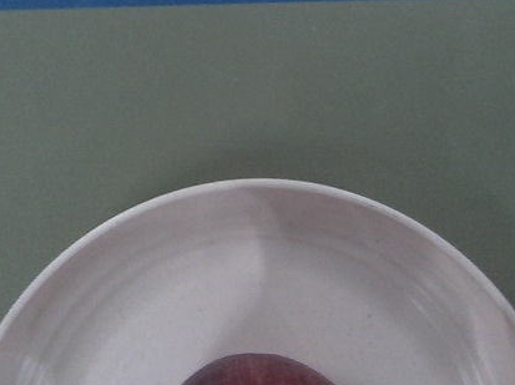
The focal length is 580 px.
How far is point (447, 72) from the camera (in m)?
0.22
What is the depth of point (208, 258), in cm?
20.9
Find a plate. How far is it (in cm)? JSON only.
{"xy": [311, 274], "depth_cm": 20.9}
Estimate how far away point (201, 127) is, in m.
0.22
